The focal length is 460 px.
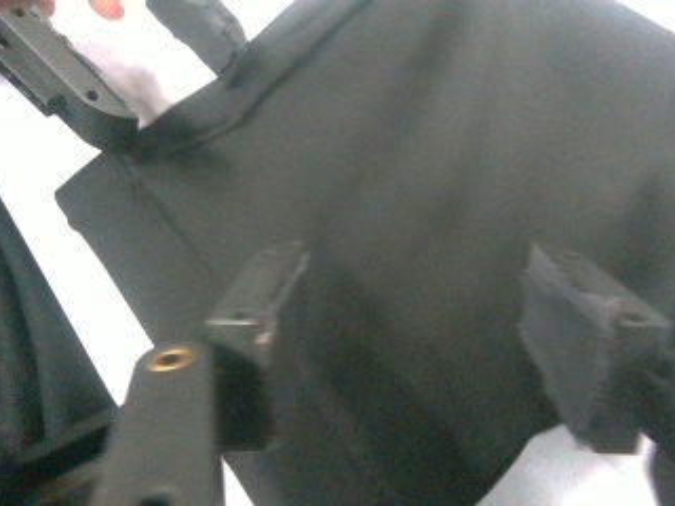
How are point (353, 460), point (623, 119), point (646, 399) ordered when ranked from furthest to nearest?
point (623, 119) > point (353, 460) > point (646, 399)

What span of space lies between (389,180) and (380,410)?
0.082 meters

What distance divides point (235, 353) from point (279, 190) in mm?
112

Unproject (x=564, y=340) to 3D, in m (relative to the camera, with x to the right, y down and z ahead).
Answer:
(0.040, 0.015, 0.078)

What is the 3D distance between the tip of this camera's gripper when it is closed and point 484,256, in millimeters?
31

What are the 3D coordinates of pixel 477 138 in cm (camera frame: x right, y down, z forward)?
(4.9, -4.0, 15.7)

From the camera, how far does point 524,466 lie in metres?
0.101

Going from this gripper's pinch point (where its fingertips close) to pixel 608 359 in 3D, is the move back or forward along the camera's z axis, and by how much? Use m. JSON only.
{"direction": "back", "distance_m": 0.046}

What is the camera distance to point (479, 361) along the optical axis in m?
0.111

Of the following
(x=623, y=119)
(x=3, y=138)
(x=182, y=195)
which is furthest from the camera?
(x=3, y=138)

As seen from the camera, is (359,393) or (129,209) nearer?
(359,393)

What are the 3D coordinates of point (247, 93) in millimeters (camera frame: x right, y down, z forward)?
(-37, -67, 197)

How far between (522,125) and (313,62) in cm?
9.3

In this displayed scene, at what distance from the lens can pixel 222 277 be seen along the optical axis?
16.1cm

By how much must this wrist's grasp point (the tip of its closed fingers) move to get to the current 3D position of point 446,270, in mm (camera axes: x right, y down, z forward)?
(15, -1, 19)

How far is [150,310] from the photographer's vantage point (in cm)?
16.6

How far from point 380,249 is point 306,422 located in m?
0.056

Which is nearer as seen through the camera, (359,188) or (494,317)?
(494,317)

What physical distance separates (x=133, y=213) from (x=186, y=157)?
0.031m

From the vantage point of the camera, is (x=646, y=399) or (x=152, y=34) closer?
(x=646, y=399)

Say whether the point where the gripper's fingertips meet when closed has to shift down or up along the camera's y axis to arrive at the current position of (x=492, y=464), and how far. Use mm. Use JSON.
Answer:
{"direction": "down", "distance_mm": 40}

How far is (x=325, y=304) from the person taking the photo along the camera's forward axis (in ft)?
0.456

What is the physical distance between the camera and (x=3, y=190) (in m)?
0.222

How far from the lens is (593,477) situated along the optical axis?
11.4 cm

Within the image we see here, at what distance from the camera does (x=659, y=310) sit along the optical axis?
10.6 centimetres

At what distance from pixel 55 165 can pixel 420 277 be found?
7.28 inches

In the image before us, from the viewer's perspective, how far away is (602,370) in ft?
0.216
